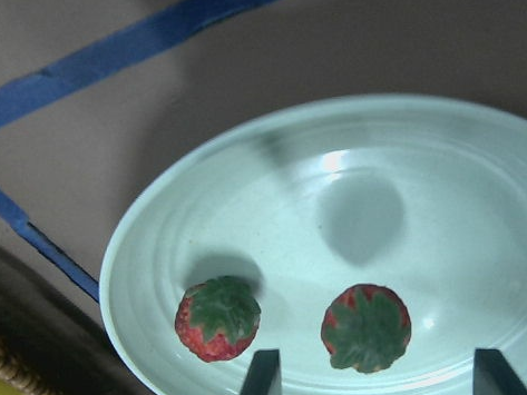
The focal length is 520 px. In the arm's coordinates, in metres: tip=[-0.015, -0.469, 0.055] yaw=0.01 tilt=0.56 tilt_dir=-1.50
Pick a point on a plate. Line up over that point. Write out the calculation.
Plate: at (451, 203)
Where the gripper would land: (370, 285)
Gap right in the picture ≈ 0.029 m
Gap up in the picture ≈ 0.022 m
Picture right, in the arm's axes = (cos(yaw), sin(yaw)) = (cos(0.01), sin(0.01)) = (1.000, 0.010)
Picture up, in the arm's axes = (-sin(yaw), cos(yaw)) = (-0.010, 1.000)
Move = gap right × picture right + gap up × picture up = 0.029 × (1.000, 0.010) + 0.022 × (-0.010, 1.000) = (0.029, 0.022) m
Goal = tip + move = (-0.015, -0.469) + (0.029, 0.022) = (0.014, -0.447) m
Distance to move = √(0.029² + 0.022²) = 0.036 m
Lined up before moving (within 0.02 m)? 0.036 ≥ 0.02, so no
